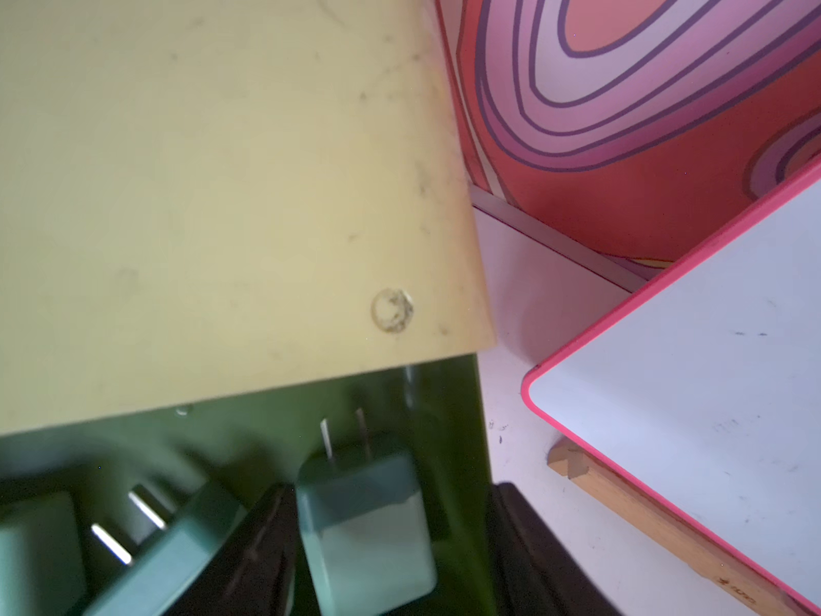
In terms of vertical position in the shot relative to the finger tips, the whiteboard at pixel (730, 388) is further up.
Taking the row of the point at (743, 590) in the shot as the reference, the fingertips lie above it.
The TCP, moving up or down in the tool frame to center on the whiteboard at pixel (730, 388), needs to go 2 inches down.
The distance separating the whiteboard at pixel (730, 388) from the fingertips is 9 inches.
